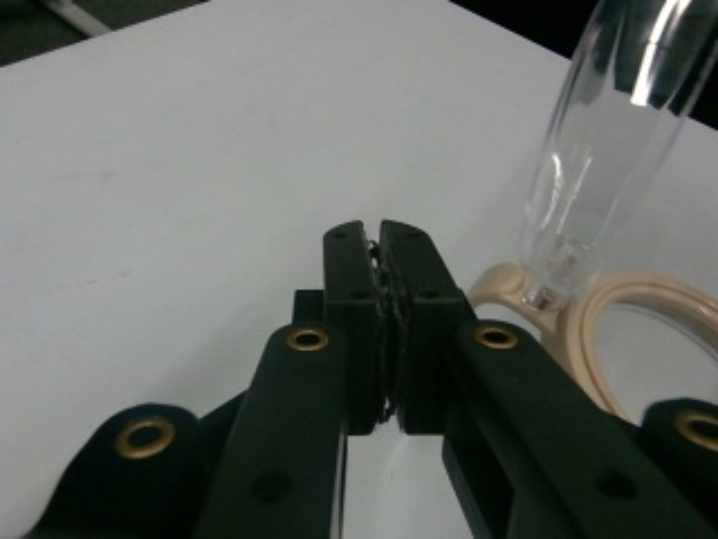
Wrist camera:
(1) How far are pixel (19, 122) and pixel (539, 481) from each other?
A: 32.3 in
B: 20.7 in
C: 13.2 in
Solution: C
(2) How far are pixel (292, 391) and pixel (191, 391) from each other?
A: 6.3 in
B: 3.7 in
Solution: A
(3) How far are pixel (328, 97) and pixel (418, 189) from each other?
A: 4.3 in
B: 9.4 in
C: 20.6 in
D: 1.9 in
Solution: A
